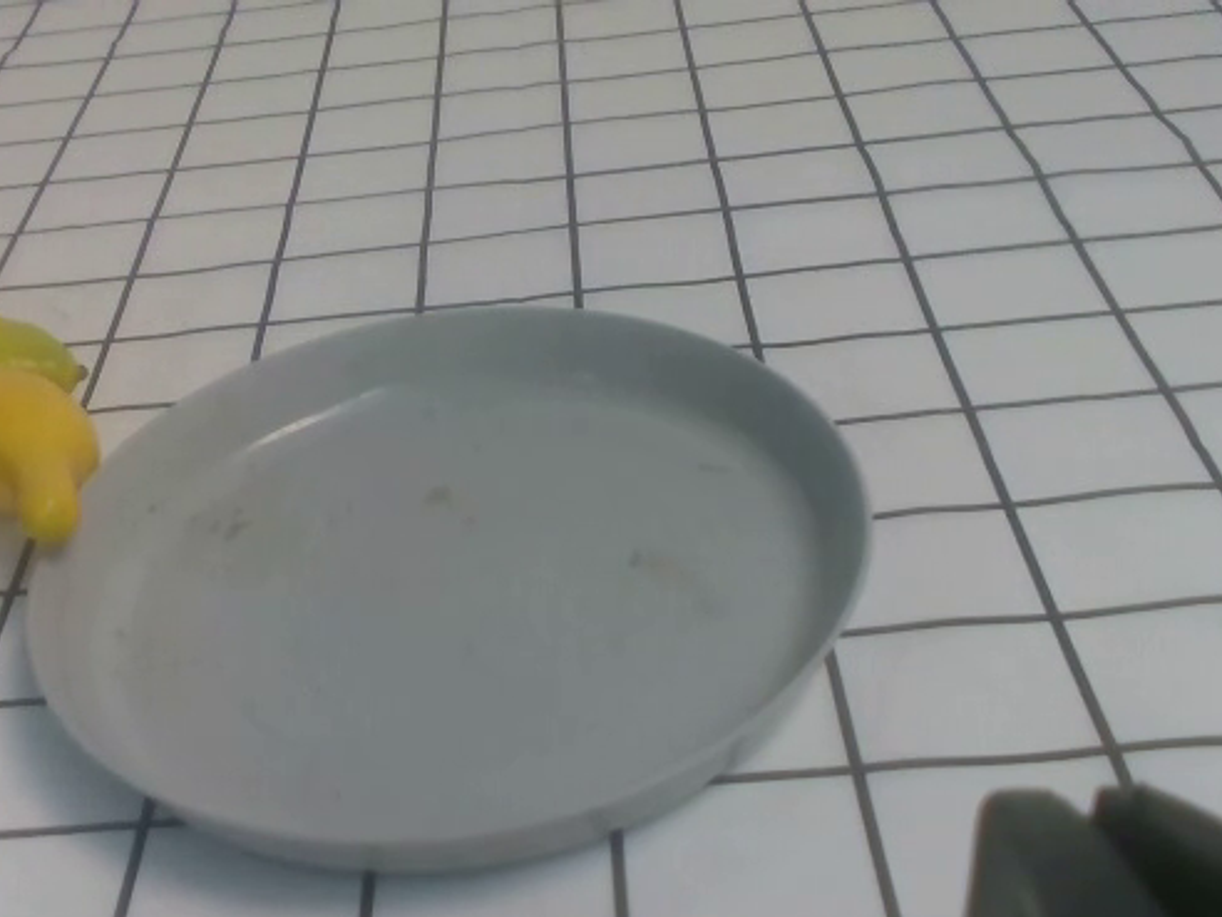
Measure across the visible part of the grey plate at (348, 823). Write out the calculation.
Real size: about 18.6 cm
Edge pixels: (27, 638), (867, 545)
Apparent size = sqrt((867 - 27)^2 + (638 - 545)^2) = 845 px
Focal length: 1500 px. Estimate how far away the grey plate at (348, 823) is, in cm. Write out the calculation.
Depth = focal length * real size / apparent size = 1500 * 18.6 / 845 = 33.0 cm
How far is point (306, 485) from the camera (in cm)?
39.4
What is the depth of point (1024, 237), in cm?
45.0
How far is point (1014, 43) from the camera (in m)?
0.56
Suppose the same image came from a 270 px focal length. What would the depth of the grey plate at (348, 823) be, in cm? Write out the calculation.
Depth = focal length * real size / apparent size = 270 * 18.6 / 845 = 5.9 cm
